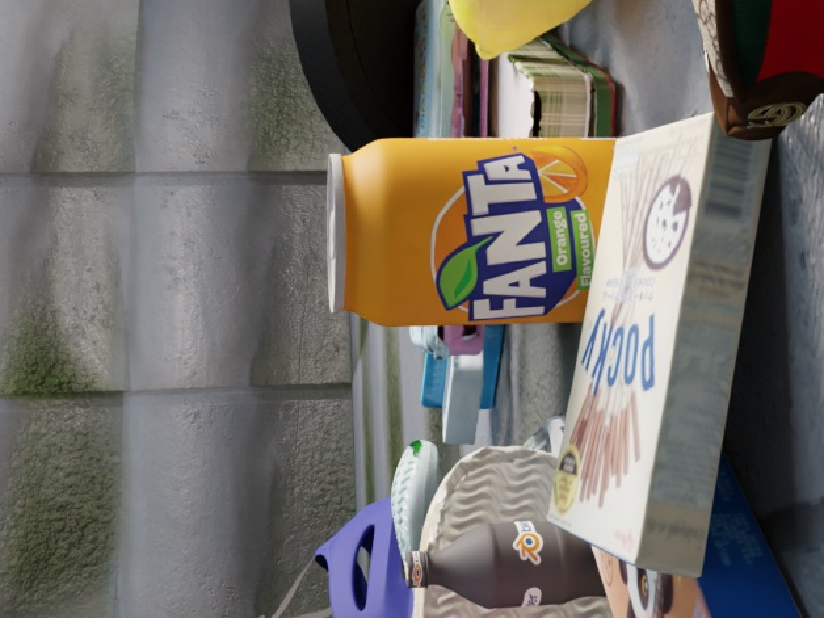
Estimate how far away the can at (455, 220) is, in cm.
51.1
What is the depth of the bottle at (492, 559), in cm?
53.1
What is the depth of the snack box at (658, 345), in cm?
42.4
